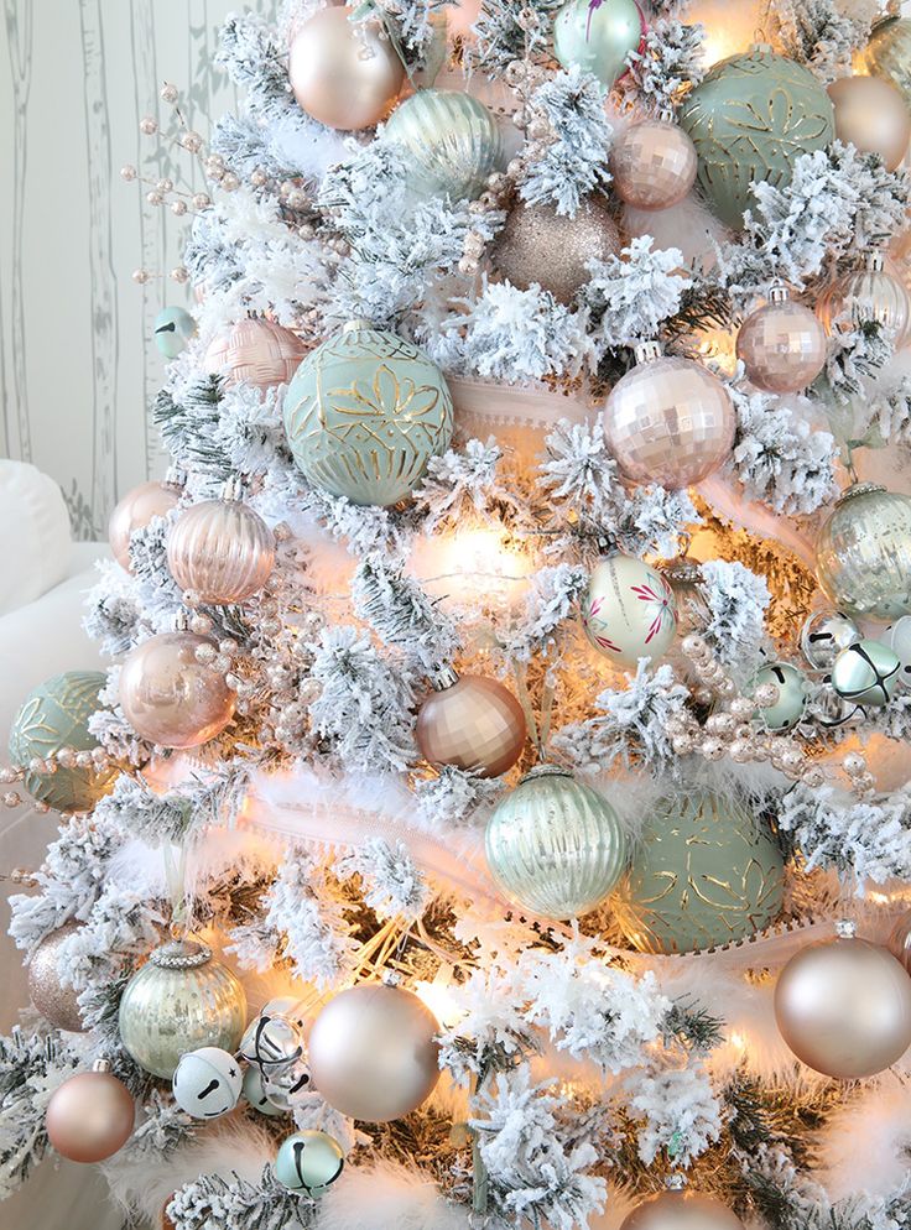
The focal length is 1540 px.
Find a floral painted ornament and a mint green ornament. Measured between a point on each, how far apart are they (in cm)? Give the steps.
Floral painted ornament: at (629, 610), depth: about 108.7 cm
Mint green ornament: at (754, 126), depth: about 113.3 cm
Offset in the image plane: about 36.9 cm
Depth offset = 113.3 - 108.7 = 4.6 cm
Distance = sqrt(offset in the image plane^2 + depth offset^2) = sqrt(36.9^2 + 4.6^2) = 37.2 cm
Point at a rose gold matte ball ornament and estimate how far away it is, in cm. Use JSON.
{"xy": [669, 421], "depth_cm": 108.2}
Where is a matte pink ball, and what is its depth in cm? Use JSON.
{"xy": [173, 692], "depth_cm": 115.3}
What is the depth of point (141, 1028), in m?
1.147
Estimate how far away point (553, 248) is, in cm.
111.7
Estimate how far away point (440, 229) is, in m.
1.116
